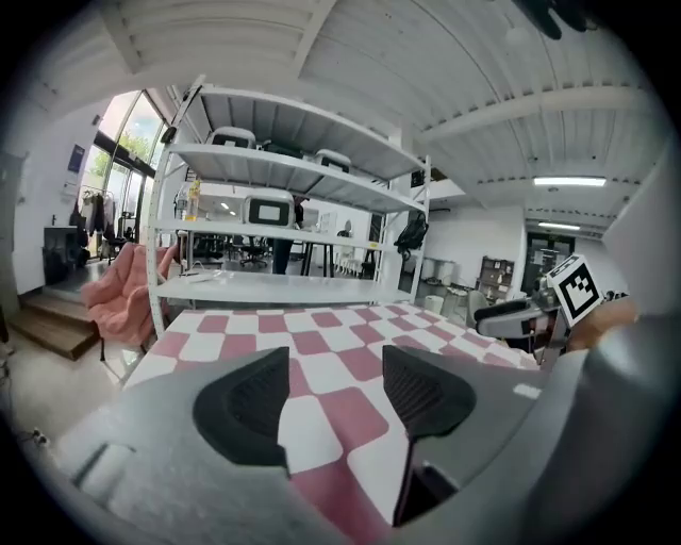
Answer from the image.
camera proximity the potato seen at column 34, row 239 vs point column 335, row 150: Potato not found
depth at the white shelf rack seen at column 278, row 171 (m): 0.99
